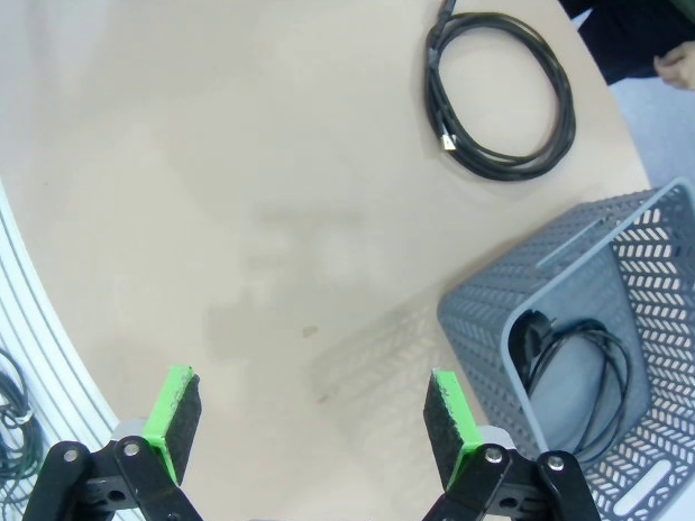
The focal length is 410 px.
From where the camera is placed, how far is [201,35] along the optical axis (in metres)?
0.298

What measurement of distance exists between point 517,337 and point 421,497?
0.181 metres

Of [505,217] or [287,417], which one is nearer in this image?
[287,417]

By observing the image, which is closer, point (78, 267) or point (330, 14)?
point (78, 267)

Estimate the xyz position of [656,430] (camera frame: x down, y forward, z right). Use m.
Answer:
(0.197, 0.346, 0.360)

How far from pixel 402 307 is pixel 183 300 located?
0.583ft

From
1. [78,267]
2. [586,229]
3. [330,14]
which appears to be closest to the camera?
[586,229]

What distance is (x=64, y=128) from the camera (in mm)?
282

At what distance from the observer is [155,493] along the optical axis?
6.7cm

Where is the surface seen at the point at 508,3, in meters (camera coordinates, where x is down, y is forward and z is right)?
(-0.265, 0.338, 0.165)

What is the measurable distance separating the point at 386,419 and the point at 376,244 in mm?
151

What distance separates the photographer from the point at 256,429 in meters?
0.318

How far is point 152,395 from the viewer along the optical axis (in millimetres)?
304

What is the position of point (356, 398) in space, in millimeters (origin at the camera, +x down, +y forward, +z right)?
(115, 330, 8)

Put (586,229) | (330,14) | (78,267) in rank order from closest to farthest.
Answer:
(586,229) < (78,267) < (330,14)

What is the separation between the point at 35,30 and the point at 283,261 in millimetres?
349

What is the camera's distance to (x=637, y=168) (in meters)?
0.368

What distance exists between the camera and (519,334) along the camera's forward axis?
313 mm

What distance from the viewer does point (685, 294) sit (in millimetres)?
284

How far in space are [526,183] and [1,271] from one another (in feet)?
2.078

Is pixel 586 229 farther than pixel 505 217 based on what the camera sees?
No

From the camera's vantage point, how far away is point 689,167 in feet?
4.746

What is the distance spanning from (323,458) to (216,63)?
350mm
